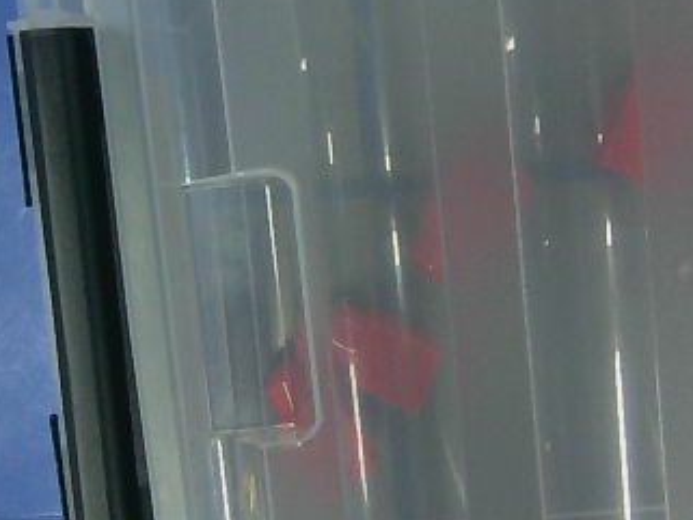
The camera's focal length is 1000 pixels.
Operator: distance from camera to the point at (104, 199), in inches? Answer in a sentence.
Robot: The distance between the lens and the point at (104, 199) is 10.7 in.
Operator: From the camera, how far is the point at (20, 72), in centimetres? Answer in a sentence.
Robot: The point at (20, 72) has a depth from the camera of 26.5 cm.
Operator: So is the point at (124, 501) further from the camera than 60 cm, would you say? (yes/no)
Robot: No.
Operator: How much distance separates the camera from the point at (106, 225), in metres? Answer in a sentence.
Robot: From where the picture was taken, the point at (106, 225) is about 0.274 m away.
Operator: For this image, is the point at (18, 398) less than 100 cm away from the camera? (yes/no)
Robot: Yes.
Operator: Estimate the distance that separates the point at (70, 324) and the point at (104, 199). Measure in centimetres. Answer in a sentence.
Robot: A string stretched from the point at (70, 324) to the point at (104, 199) would measure 3.6 cm.
